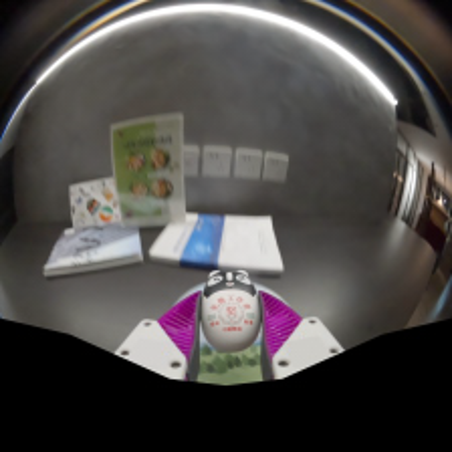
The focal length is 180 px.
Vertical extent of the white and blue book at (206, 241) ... 3.5 cm
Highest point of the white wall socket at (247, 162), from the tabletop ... 24.2 cm
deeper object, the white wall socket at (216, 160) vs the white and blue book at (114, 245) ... the white wall socket
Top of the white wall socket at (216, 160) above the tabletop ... 24.1 cm
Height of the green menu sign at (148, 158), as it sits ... 32.0 cm
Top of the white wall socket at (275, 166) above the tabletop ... 23.4 cm
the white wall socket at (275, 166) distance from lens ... 57.2 cm
